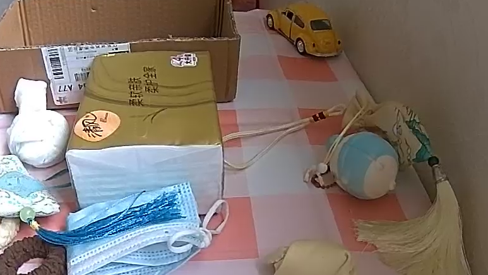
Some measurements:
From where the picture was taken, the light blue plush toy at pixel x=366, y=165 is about 29.8 centimeters away.
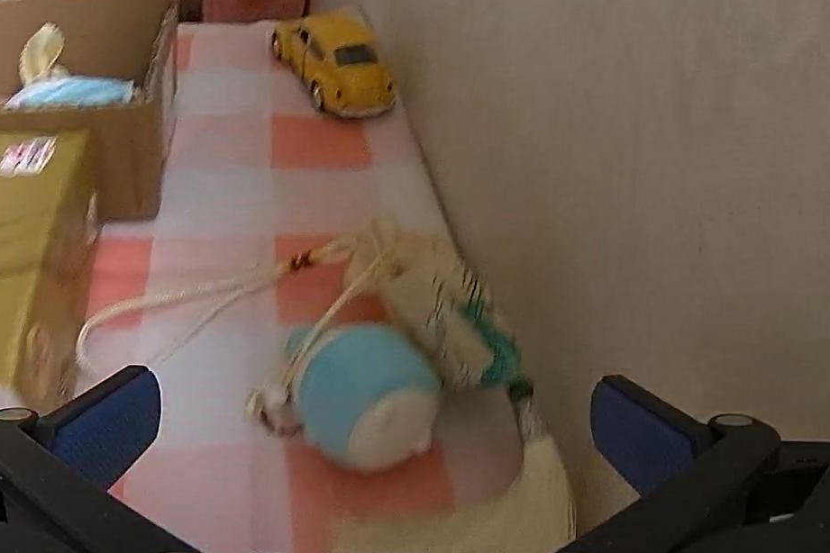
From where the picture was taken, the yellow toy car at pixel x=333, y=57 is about 38.9 centimeters away.
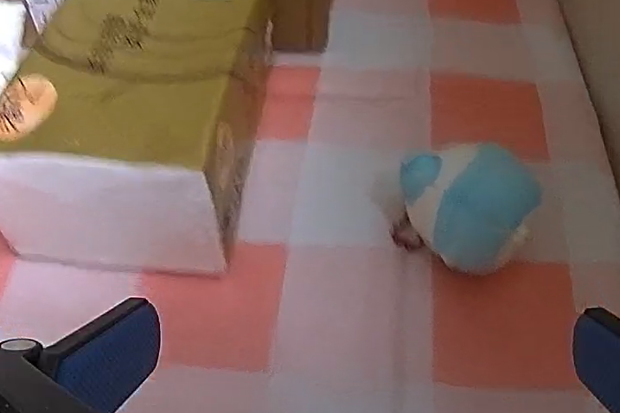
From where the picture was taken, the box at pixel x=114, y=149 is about 19.8 centimeters away.
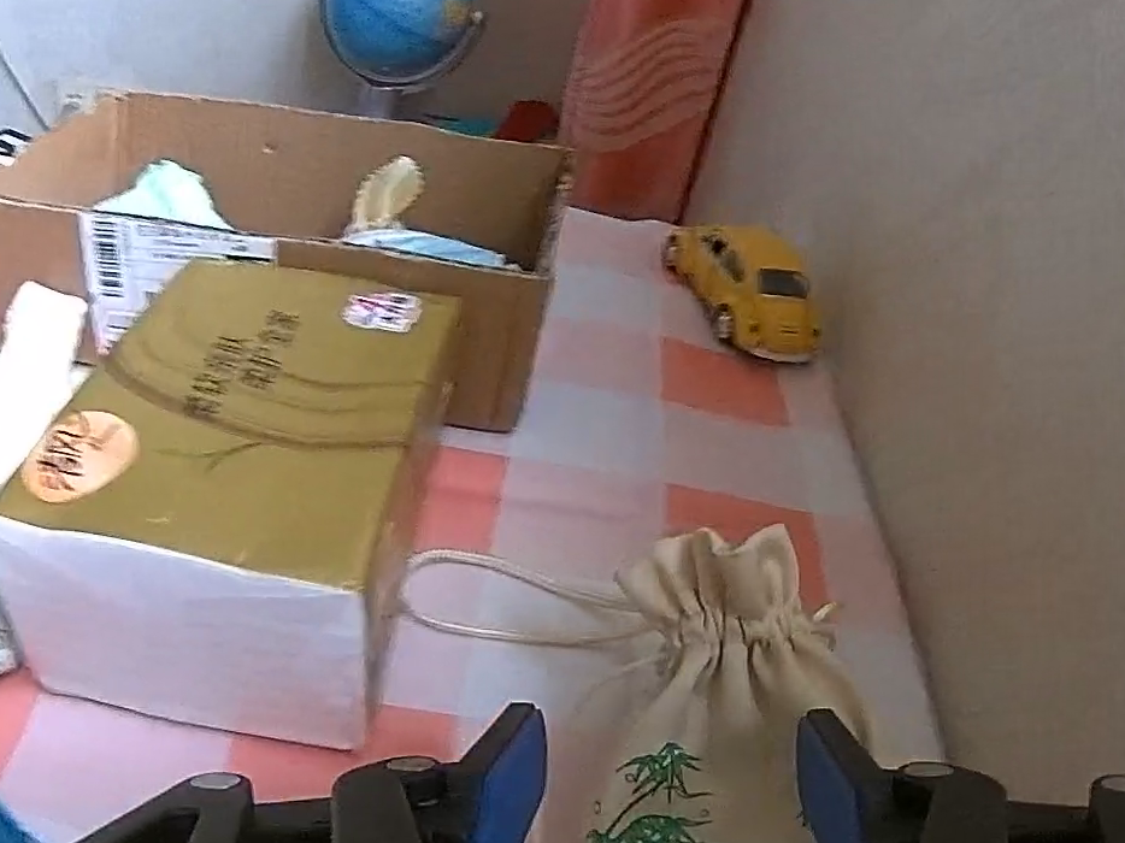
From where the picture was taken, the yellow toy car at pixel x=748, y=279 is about 40.2 centimeters away.
